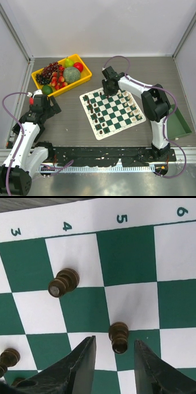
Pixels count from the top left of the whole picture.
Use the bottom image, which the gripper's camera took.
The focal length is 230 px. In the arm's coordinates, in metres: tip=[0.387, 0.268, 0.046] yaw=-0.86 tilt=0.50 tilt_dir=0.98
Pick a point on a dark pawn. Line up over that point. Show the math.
Dark pawn: at (118, 337)
Spot straight below the gripper: (114, 342)
Error right in the image ≈ 0.002 m
Error up in the image ≈ 0.002 m
Image right, in the arm's axes = (cos(yaw), sin(yaw)) = (cos(-0.86), sin(-0.86)) = (0.652, -0.758)
Image up, in the arm's axes = (-sin(yaw), cos(yaw)) = (0.758, 0.652)
Move = error right × image right + error up × image up = 0.002 × (0.652, -0.758) + 0.002 × (0.758, 0.652) = (0.003, 0.000) m
Target = tip + move = (0.387, 0.268) + (0.003, 0.000) = (0.390, 0.268) m
Length of the move = √(0.003² + 0.000²) = 0.003 m
Already lined up (within 0.02 m)? 0.003 < 0.02, so yes
